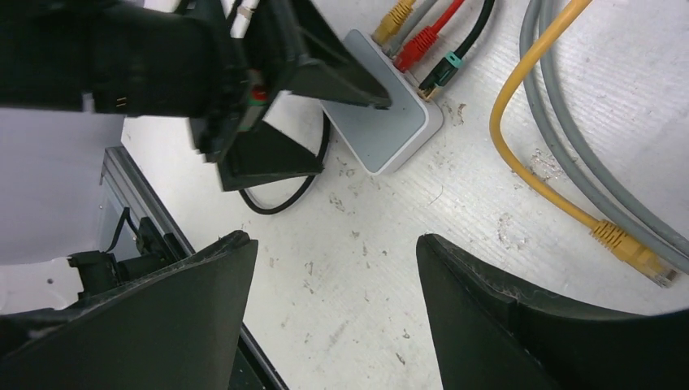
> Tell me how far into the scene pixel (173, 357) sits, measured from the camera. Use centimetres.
Somewhere near 8 cm.
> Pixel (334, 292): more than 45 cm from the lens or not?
No.
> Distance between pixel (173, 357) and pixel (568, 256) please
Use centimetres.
Approximately 23 cm.
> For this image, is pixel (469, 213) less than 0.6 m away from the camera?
Yes.
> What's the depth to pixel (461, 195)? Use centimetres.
Maybe 26 cm.
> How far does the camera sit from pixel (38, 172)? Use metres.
I'd say 0.62 m.
